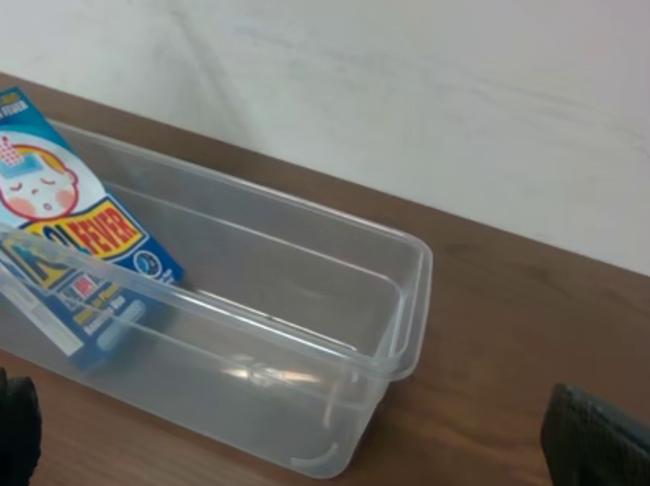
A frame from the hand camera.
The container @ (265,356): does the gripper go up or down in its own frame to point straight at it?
down
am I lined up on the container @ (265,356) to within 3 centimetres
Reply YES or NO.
NO
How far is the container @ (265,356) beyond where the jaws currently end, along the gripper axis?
around 4.7 inches
